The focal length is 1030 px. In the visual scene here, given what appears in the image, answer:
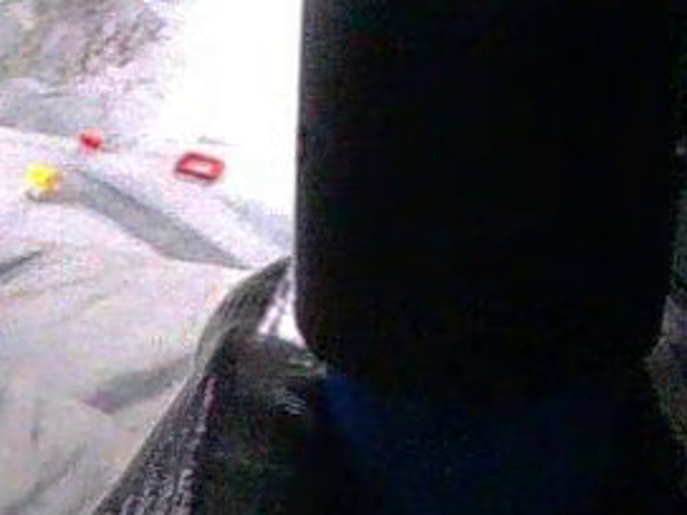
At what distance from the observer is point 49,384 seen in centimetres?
119.1

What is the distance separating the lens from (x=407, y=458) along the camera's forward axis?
0.07m

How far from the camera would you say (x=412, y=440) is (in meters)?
0.06

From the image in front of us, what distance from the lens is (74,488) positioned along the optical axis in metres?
1.08

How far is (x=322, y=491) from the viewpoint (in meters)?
0.06
